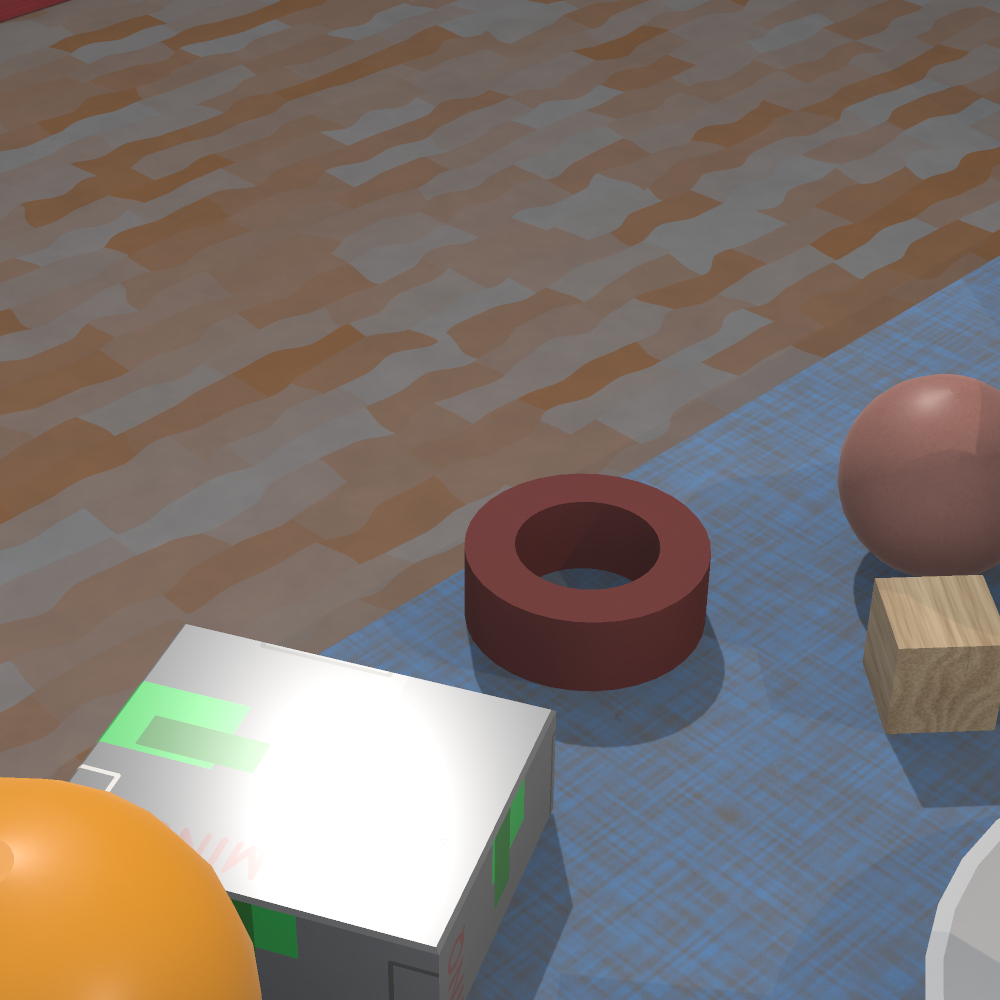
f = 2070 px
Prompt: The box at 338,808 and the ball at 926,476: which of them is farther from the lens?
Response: ball

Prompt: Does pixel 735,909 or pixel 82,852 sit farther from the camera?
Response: pixel 735,909

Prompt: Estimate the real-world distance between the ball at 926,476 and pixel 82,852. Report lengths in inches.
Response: 8.5

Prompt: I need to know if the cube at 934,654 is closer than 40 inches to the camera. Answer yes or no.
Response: Yes

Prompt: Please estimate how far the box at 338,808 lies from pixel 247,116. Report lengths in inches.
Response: 88.0

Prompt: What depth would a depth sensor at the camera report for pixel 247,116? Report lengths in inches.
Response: 99.6

